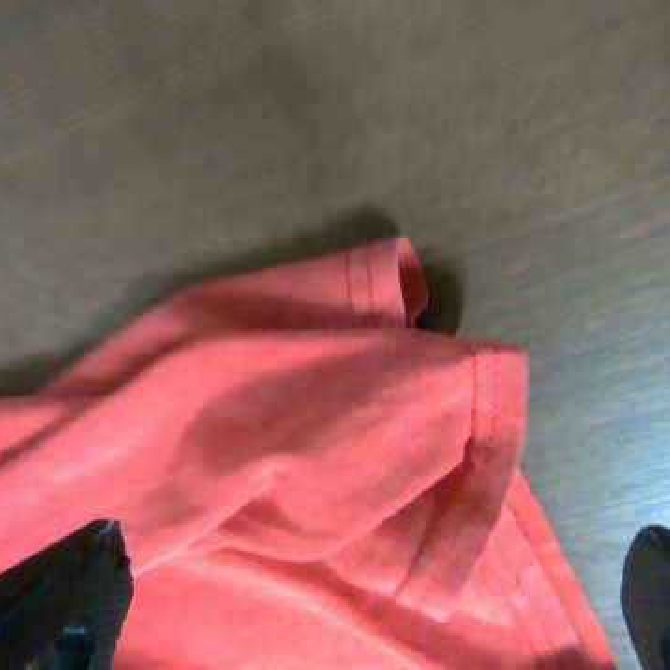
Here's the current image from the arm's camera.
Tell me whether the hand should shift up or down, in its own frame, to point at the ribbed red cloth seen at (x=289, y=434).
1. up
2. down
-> 2.
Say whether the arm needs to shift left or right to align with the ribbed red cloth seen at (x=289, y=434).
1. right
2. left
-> 2.
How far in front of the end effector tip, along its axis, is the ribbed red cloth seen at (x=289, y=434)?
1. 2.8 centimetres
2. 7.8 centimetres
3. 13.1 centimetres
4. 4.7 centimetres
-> 2.
